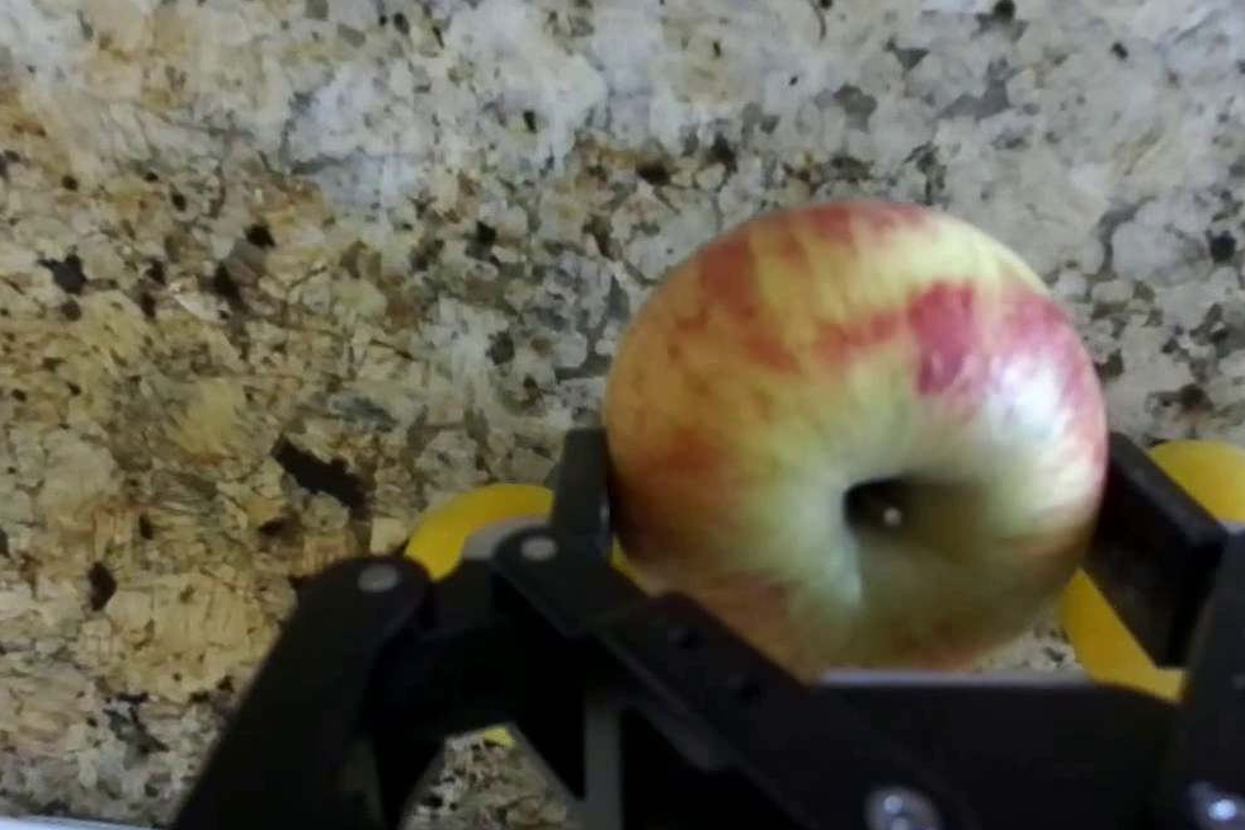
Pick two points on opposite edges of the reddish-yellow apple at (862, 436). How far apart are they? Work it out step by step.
Actual span ≈ 7.5 cm
Opposite edges: (611, 450), (1105, 423)
Apparent span = sqrt((1105 - 611)^2 + (450 - 423)^2) = 495 px
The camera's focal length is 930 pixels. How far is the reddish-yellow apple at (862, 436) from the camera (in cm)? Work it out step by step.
Depth = focal length * actual span / apparent span = 930 * 7.5 / 495 = 14.1 cm
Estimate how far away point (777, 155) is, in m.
0.223
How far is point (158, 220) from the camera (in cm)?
24.8
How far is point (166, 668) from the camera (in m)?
0.303
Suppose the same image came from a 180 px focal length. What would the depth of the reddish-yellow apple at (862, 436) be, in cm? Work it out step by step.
Depth = focal length * actual span / apparent span = 180 * 7.5 / 495 = 2.7 cm
